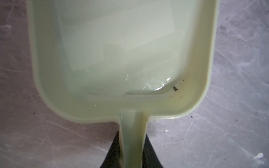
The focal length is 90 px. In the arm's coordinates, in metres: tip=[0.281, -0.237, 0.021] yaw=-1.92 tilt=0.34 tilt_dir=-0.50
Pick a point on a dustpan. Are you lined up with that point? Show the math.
Dustpan: pixel (116, 58)
Going straight down, the gripper lands at: (130, 136)
Gap right in the picture: about -0.013 m
Gap up in the picture: about 0.072 m
Picture right, in the arm's axes = (cos(yaw), sin(yaw)) = (cos(-1.92), sin(-1.92)) = (-0.342, -0.940)
Picture up, in the arm's axes = (-sin(yaw), cos(yaw)) = (0.940, -0.342)
Move = gap right * picture right + gap up * picture up = -0.013 * (-0.342, -0.940) + 0.072 * (0.940, -0.342) = (0.072, -0.012) m
New position = tip + move = (0.281, -0.237) + (0.072, -0.012) = (0.353, -0.249) m
Distance to move = sqrt(0.072^2 + (-0.012)^2) = 0.073 m
Lined up (within 0.02 m)? 0.073 >= 0.02, so no
